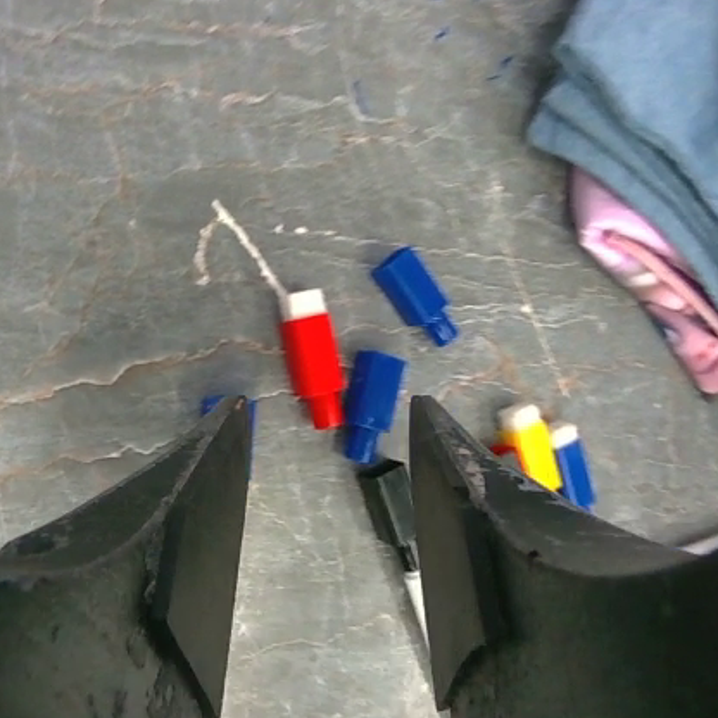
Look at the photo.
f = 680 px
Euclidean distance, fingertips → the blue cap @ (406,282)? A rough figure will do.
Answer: About 7 centimetres
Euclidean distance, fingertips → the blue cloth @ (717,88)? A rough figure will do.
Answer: About 19 centimetres
